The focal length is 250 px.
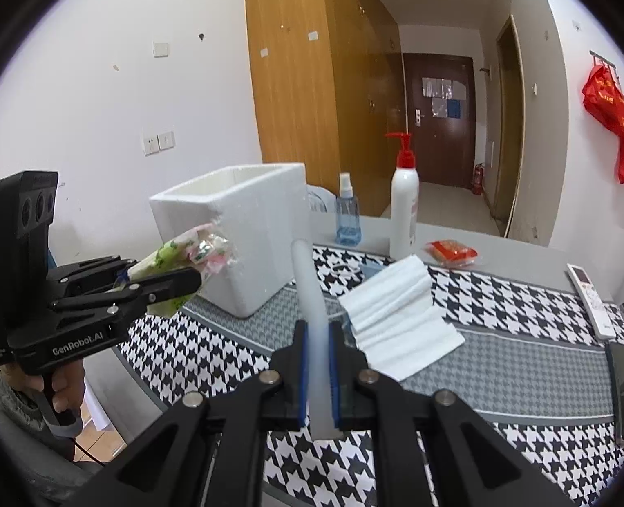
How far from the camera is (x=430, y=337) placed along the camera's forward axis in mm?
242

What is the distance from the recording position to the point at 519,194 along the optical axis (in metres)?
1.409

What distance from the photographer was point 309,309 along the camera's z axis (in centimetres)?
11.7

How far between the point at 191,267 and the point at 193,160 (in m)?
1.281

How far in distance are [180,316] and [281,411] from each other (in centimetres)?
32.3

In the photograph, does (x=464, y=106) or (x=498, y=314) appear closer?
(x=498, y=314)

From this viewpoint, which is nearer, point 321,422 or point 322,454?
point 321,422

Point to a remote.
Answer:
(591, 300)

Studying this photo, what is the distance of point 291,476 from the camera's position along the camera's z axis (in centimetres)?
13.9

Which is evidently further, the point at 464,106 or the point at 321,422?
the point at 464,106

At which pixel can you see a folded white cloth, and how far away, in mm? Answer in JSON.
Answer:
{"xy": [399, 324], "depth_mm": 261}

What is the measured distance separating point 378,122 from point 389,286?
212.4cm

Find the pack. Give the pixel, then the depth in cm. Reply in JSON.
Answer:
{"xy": [182, 251], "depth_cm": 15.4}

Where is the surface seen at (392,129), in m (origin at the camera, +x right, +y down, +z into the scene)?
(0.890, -1.392, 2.459)

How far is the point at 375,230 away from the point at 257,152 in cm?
138.4

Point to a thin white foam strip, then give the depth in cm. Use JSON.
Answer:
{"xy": [307, 279], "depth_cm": 13.4}

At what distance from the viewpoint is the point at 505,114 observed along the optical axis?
64.22 inches

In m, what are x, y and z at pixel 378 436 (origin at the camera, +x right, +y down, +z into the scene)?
(0.017, 0.048, 0.052)

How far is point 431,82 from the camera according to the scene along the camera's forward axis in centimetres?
263.4

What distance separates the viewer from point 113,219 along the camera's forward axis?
0.856 meters

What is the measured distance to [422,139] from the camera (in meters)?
3.142
